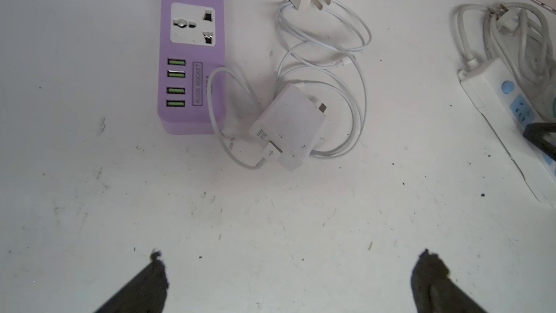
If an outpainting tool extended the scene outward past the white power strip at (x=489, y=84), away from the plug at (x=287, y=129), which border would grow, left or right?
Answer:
right
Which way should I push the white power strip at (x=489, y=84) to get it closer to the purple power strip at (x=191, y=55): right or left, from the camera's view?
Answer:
left
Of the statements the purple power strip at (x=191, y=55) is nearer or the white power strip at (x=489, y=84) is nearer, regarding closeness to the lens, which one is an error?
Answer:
the white power strip is nearer
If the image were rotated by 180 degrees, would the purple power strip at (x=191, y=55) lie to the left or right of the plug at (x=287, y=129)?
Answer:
right
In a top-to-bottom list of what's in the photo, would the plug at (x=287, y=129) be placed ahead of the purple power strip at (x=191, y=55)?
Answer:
no
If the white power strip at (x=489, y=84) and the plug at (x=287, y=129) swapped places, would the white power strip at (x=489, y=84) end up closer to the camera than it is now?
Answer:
yes
